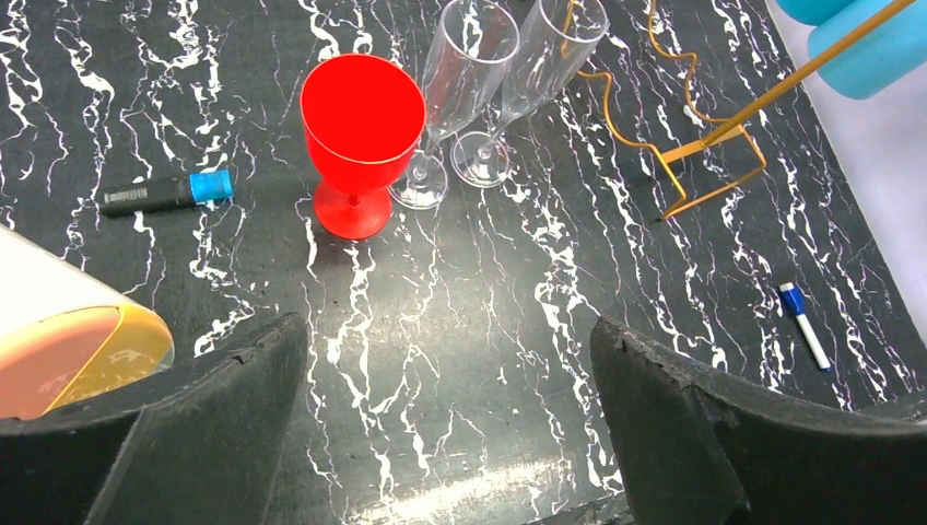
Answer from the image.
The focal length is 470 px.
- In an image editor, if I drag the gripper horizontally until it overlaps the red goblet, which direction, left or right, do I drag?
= left
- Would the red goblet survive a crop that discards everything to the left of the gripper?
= no
